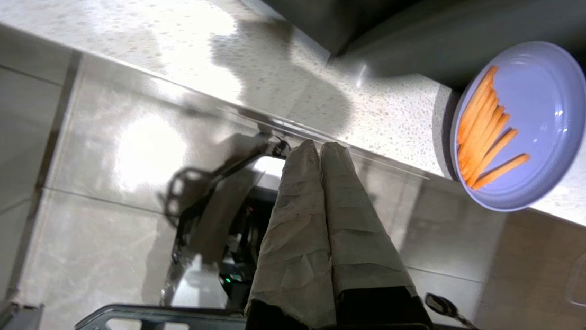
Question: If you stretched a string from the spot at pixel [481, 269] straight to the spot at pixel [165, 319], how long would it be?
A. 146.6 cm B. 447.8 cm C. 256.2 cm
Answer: A

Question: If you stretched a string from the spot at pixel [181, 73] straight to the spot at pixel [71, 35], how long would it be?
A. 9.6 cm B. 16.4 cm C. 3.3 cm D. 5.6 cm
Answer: A

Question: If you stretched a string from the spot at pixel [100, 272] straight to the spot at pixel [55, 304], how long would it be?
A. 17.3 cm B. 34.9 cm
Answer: A

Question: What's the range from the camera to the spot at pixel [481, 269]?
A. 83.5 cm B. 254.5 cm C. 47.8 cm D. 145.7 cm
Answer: D

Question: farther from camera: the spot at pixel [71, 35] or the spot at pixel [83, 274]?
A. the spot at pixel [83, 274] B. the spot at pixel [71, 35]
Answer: A

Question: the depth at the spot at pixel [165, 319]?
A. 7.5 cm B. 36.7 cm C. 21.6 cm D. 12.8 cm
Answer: B

